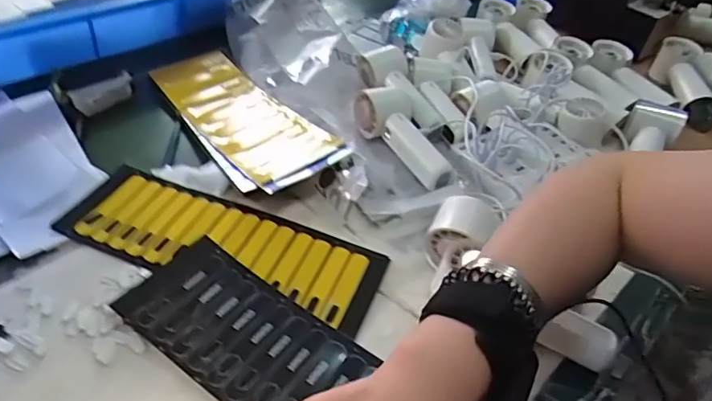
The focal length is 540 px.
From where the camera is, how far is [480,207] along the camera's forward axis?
0.533m

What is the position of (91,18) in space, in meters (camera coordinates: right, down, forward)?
(-0.366, -0.251, 0.737)

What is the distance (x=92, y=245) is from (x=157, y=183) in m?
0.100

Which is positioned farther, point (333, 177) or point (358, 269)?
point (333, 177)

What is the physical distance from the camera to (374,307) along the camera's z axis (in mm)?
481

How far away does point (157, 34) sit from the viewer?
795 millimetres

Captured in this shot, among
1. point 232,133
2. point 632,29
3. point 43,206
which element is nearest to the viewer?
point 43,206

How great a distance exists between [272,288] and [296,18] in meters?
0.498

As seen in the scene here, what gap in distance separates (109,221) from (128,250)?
0.173ft

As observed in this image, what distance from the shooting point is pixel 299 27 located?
81.5 cm

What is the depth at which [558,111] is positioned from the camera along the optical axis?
71.4cm

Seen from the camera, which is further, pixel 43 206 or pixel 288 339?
pixel 43 206

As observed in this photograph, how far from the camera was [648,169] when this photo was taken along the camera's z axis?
35.2 cm

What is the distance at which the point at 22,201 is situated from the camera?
0.543 m

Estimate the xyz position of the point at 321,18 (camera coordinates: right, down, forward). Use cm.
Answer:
(-5.3, -28.4, 83.7)

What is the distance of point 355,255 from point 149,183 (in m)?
0.236

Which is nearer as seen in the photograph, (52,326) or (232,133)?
(52,326)

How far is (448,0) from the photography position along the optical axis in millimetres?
914

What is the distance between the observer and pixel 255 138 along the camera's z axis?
61.6 cm

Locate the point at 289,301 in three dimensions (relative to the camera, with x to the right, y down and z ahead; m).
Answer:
(-0.059, 0.090, 0.473)

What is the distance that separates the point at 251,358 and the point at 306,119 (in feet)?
1.033

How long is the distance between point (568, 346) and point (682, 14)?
0.861m

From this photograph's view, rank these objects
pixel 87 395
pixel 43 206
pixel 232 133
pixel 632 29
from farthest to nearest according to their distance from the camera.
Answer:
pixel 632 29 > pixel 232 133 > pixel 43 206 > pixel 87 395
